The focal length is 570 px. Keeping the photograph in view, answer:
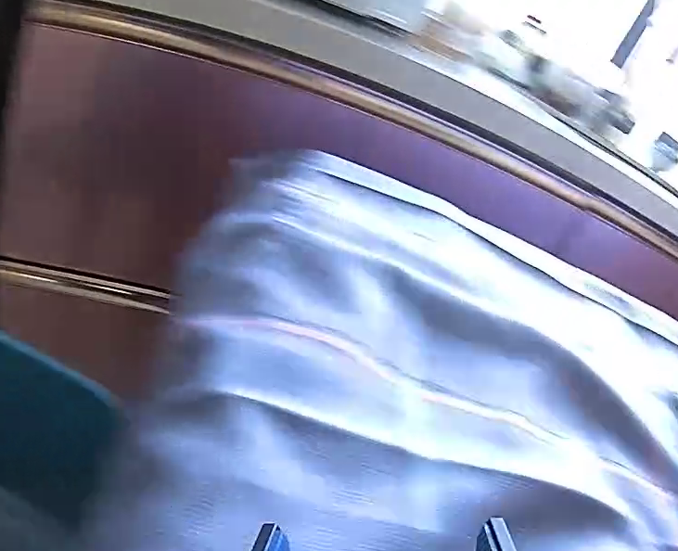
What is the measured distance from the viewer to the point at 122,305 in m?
0.652

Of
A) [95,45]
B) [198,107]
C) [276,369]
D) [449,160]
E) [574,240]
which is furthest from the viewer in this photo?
[574,240]

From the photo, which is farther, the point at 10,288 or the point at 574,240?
the point at 574,240

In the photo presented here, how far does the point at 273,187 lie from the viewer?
12.88 inches

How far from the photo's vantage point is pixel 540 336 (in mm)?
275

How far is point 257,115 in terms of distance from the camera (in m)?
0.564

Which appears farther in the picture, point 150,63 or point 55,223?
point 55,223

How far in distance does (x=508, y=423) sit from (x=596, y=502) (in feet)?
0.159

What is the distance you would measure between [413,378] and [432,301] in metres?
0.055

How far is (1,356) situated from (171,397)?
0.276ft

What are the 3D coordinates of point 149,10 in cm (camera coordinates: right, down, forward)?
(-17.9, -25.8, 48.3)

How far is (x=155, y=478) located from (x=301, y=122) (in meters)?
0.486

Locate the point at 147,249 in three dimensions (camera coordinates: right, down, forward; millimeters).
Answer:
(-215, -36, 623)

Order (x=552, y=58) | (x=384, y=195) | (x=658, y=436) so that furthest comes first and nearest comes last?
(x=552, y=58)
(x=384, y=195)
(x=658, y=436)

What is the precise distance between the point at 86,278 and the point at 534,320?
51.5 centimetres

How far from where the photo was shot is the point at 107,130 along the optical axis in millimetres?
539

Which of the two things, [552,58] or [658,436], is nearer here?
[658,436]

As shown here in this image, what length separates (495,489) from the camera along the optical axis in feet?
0.583

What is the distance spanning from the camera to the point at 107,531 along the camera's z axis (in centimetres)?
13.1

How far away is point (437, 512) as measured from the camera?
0.520 ft

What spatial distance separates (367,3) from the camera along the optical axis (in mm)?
690

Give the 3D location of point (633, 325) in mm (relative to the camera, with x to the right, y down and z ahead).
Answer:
(223, 30, 395)

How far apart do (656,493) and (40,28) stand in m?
0.609
